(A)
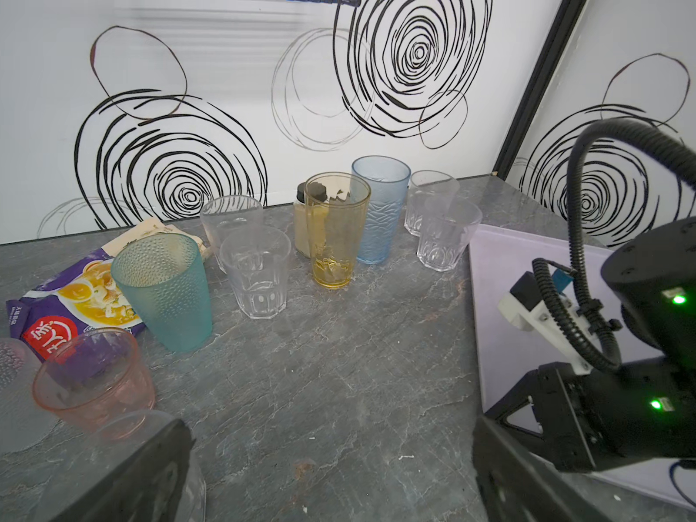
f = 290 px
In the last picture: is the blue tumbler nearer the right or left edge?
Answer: Left
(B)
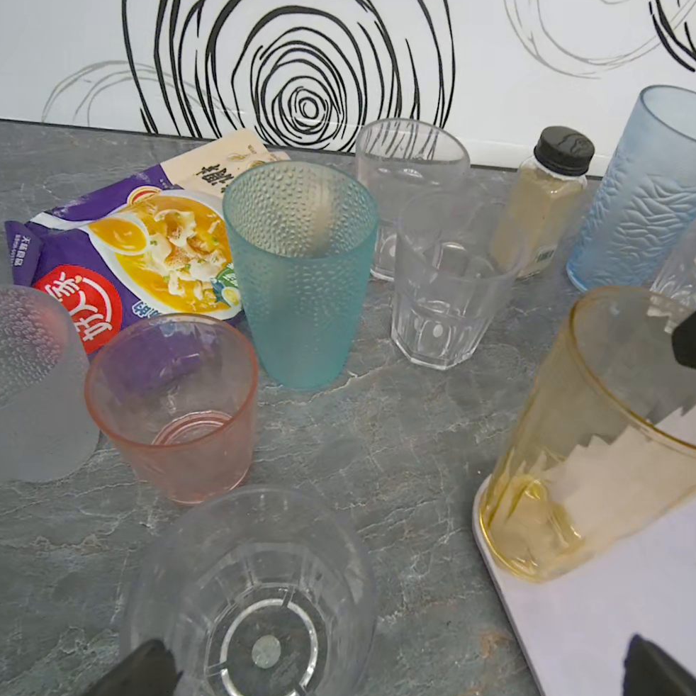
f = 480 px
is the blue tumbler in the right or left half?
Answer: Right
